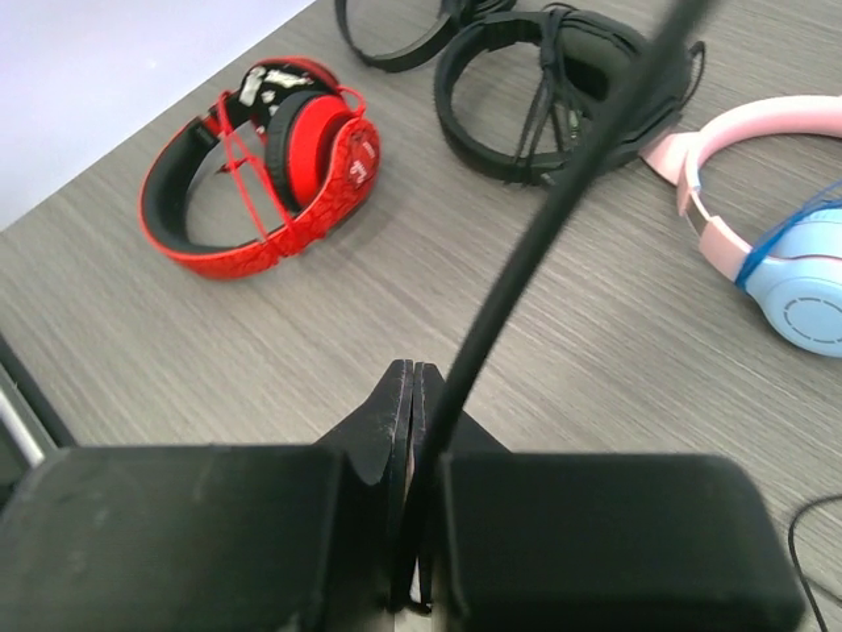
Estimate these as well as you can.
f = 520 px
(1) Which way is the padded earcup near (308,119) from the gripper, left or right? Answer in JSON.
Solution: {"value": "left"}
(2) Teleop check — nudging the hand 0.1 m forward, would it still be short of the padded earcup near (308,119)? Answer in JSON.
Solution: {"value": true}
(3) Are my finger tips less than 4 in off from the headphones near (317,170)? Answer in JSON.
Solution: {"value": false}
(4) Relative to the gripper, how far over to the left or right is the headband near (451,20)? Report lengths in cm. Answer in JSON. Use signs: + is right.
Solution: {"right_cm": 2.6}
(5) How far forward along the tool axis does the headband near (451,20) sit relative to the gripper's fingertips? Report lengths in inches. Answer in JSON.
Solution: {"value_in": 15.7}
